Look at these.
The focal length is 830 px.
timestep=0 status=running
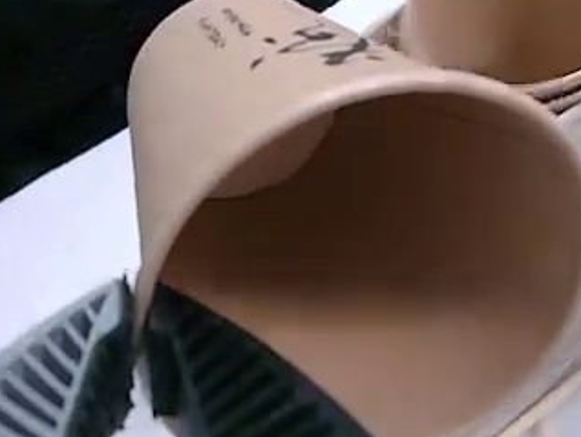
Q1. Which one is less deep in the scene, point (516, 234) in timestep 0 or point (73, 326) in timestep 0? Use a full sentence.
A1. From the camera's viewpoint, the closer of point (516, 234) in timestep 0 and point (73, 326) in timestep 0 is point (73, 326) in timestep 0.

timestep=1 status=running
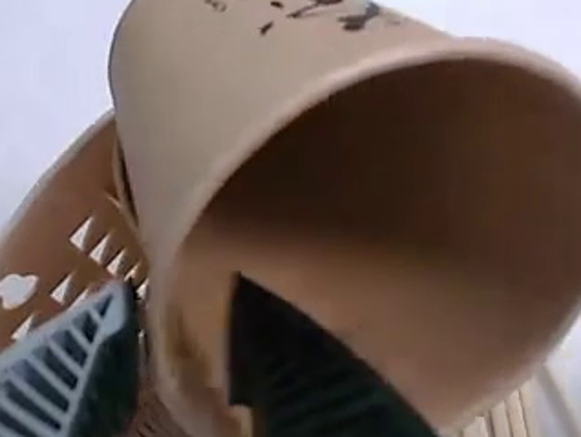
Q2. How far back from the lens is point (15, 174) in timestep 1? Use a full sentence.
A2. The camera sees point (15, 174) in timestep 1 at a depth of 0.365 metres.

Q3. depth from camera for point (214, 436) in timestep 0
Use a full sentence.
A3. The range from the camera to point (214, 436) in timestep 0 is 0.099 metres.

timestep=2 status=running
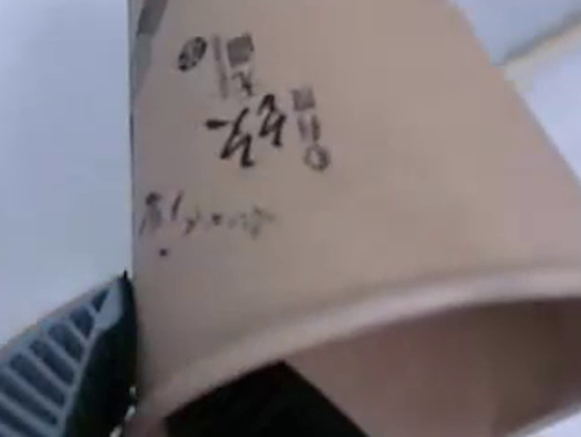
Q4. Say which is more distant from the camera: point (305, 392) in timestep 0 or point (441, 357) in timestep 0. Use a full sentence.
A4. Of the pair point (305, 392) in timestep 0 and point (441, 357) in timestep 0, the one farther out is point (441, 357) in timestep 0.

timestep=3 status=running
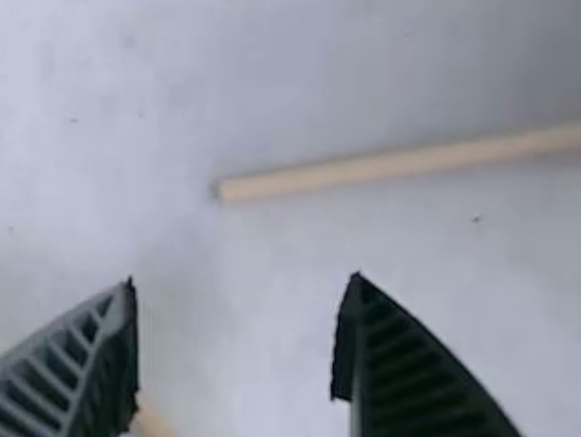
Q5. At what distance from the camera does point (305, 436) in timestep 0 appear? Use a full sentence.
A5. The distance from the camera to point (305, 436) in timestep 0 is 0.098 metres.

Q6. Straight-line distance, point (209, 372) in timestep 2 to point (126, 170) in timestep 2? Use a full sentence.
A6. Measured in 3D, the distance from point (209, 372) in timestep 2 to point (126, 170) in timestep 2 is 0.165 metres.

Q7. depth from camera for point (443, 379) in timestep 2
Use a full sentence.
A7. In camera coordinates, point (443, 379) in timestep 2 has a depth of 0.168 metres.

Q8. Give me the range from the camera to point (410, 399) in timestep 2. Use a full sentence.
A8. Point (410, 399) in timestep 2 has a depth from the camera of 0.168 metres.

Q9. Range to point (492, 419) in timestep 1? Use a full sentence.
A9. Measured from the camera, point (492, 419) in timestep 1 is 0.316 metres away.

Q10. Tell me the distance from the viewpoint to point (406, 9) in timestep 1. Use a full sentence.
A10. By my estimate, point (406, 9) in timestep 1 is 0.361 metres from the camera.

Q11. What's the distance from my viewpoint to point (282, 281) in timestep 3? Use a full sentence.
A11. Seen from the camera, point (282, 281) in timestep 3 lies at a depth of 0.169 metres.

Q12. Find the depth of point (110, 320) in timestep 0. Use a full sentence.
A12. The camera's distance to point (110, 320) in timestep 0 comes out to 0.113 metres.

